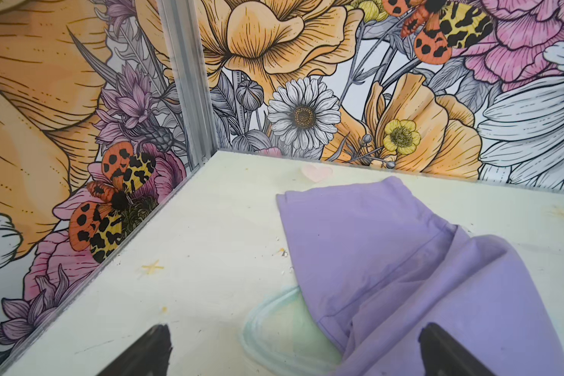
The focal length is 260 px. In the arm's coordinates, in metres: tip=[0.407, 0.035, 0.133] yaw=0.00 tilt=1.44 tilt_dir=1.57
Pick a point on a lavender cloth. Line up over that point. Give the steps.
Lavender cloth: pixel (393, 271)
Spot straight below the gripper: below the picture
Offset right in the picture ≈ 0.104 m
Offset up in the picture ≈ 0.128 m
Picture right, in the arm's axes = (cos(yaw), sin(yaw)) = (cos(0.00), sin(0.00)) = (1.000, 0.000)
Picture up, in the arm's axes = (-sin(yaw), cos(yaw)) = (0.000, 1.000)
Move = offset right · picture right + offset up · picture up = 0.104 · (1.000, 0.000) + 0.128 · (0.000, 1.000) = (0.104, 0.128) m
Goal = tip + move = (0.407, 0.035) + (0.104, 0.128) = (0.511, 0.163) m
Length of the move = √(0.104² + 0.128²) = 0.165 m
Lined up before the move (within 0.02 m)? 0.165 ≥ 0.02, so no
